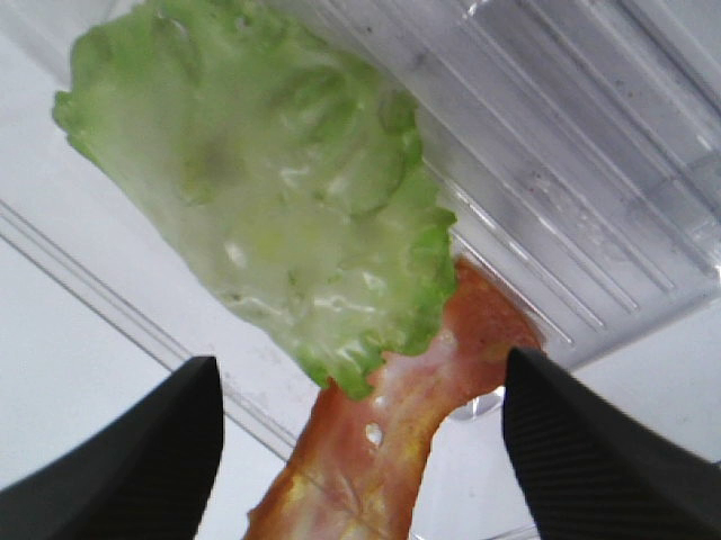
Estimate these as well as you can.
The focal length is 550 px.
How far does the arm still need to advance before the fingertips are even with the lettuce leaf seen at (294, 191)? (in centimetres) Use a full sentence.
Depth-wise, along the approach, the lettuce leaf seen at (294, 191) lies in front of the fingers by 3 cm.

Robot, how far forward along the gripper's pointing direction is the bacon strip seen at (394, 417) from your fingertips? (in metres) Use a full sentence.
Projected onto the approach axis, the distance from the fingertips to the bacon strip seen at (394, 417) comes to 0.05 m.

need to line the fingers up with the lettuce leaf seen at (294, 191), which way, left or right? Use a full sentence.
Relative to the end effector, the lettuce leaf seen at (294, 191) falls on the left.

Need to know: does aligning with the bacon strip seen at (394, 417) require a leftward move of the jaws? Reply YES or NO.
NO.

